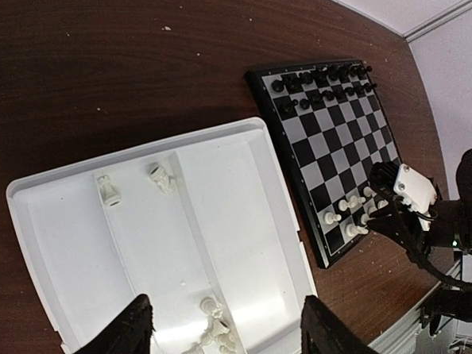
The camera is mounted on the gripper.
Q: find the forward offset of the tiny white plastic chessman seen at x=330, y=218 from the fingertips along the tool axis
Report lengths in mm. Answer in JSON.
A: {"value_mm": 215}
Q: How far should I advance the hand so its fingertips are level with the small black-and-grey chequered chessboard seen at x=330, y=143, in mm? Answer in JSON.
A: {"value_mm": 286}
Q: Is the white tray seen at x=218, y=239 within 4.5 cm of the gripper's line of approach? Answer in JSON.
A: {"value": false}
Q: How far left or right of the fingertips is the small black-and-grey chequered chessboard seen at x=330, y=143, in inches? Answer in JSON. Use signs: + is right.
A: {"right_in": 5.8}
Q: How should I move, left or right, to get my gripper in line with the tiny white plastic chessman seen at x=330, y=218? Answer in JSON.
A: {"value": "right"}
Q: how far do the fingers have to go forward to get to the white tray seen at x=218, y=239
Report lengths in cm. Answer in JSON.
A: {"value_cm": 16.7}
